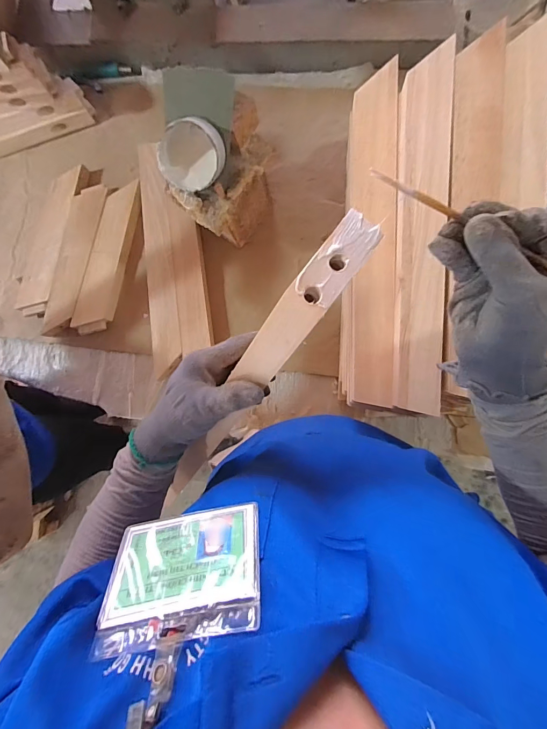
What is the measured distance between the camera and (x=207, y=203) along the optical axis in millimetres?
544

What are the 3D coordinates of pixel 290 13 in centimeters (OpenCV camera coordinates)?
(3.2, -64.8, 66.5)

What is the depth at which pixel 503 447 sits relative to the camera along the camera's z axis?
0.30 m

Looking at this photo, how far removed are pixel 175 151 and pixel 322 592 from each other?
0.54 m

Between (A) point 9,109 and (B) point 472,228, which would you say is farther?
(A) point 9,109

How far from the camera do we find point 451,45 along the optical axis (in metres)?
0.42

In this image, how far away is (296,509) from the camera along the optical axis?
0.27 metres

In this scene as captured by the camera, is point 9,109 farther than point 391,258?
Yes

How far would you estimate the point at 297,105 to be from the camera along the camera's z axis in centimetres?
66.4

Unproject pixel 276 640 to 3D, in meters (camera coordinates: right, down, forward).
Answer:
(0.002, 0.134, 0.175)

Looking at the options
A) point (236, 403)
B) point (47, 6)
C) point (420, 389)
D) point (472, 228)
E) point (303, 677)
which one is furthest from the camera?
point (47, 6)

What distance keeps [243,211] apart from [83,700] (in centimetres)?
58.5

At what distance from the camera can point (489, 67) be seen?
41.8 centimetres

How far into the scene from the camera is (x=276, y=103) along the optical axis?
0.66 m

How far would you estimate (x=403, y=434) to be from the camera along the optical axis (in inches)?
24.44

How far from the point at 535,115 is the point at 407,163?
14.8cm

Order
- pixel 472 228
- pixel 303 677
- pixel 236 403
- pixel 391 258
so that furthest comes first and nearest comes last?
pixel 391 258 → pixel 236 403 → pixel 472 228 → pixel 303 677

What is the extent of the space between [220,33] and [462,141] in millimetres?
521

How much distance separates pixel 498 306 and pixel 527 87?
1.180 ft

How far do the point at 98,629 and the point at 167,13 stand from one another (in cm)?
93.0

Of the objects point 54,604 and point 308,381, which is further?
point 308,381

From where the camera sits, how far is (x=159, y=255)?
0.65m

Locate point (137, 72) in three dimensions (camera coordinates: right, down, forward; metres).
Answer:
(-0.271, -0.581, 0.718)
